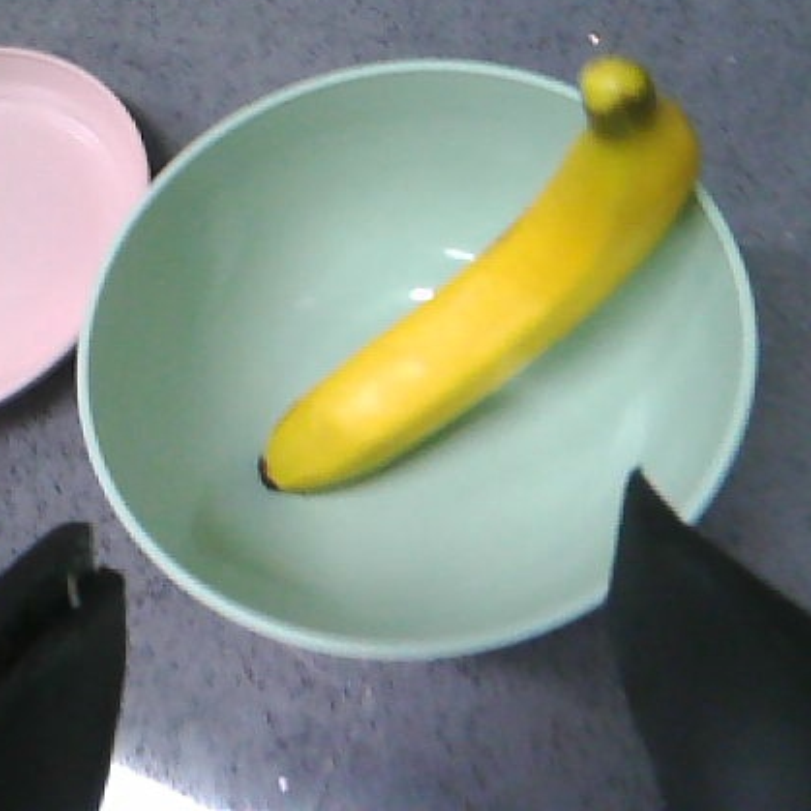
would sliding the gripper to the right take it further from the banana? Reply YES or NO.
=> NO
Seen from the wrist camera, is moving the banana toward the bowl at <331, 202> a move to the right or to the left?
=> left
